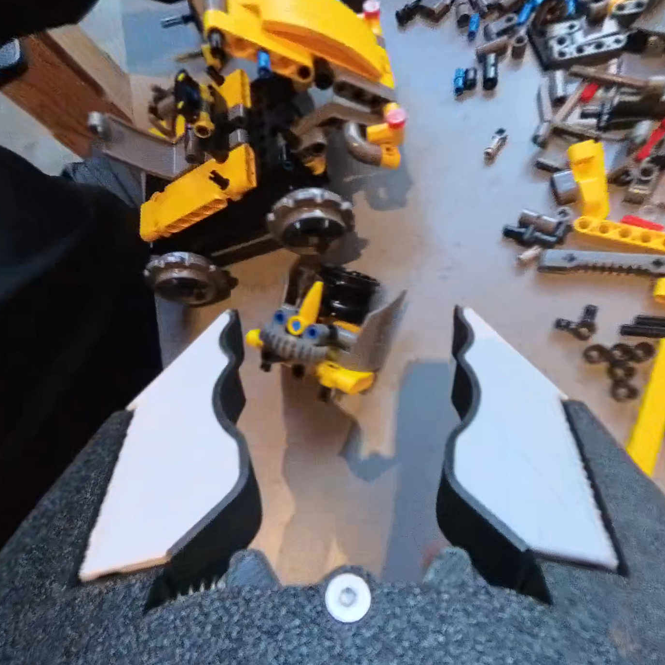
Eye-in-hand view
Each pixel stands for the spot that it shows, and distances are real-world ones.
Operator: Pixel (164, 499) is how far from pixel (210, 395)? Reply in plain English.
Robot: Measured point to point, pixel (210, 395) and pixel (164, 499) are 28mm apart.
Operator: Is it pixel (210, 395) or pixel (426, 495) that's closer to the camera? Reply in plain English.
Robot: Between pixel (210, 395) and pixel (426, 495), the lens is nearest to pixel (210, 395).
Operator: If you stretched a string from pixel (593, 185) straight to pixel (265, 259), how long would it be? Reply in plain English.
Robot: A string stretched from pixel (593, 185) to pixel (265, 259) would measure 166mm.
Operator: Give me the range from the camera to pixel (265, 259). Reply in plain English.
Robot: Along the camera's viewing axis, pixel (265, 259) is 228mm out.
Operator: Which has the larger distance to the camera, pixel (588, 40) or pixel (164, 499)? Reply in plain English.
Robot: In this photo, of pixel (588, 40) and pixel (164, 499), the more distant one is pixel (588, 40).
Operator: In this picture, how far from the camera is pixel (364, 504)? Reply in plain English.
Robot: The picture puts pixel (364, 504) at a depth of 170mm.
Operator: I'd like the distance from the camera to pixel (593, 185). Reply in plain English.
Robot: Seen from the camera, pixel (593, 185) lies at a depth of 170mm.
